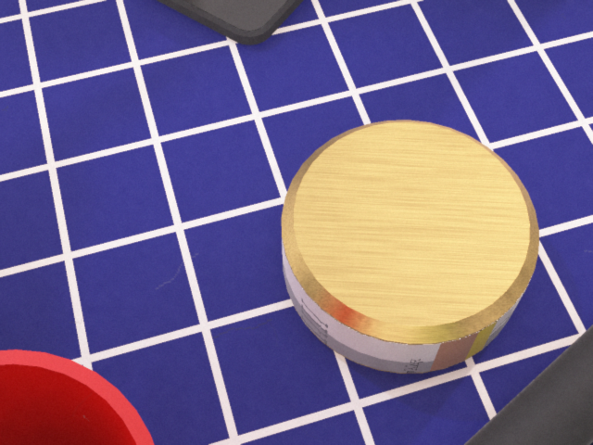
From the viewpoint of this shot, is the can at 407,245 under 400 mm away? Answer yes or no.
yes

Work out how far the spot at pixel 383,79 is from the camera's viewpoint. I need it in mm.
337 mm

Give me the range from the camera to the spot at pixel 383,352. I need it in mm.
255 mm

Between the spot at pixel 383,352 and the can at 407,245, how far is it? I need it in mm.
35 mm

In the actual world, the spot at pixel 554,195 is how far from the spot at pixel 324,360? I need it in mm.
111 mm

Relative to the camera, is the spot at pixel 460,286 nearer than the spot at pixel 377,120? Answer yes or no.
yes

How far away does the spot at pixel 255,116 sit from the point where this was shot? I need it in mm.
327 mm

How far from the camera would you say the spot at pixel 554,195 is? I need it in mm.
308 mm

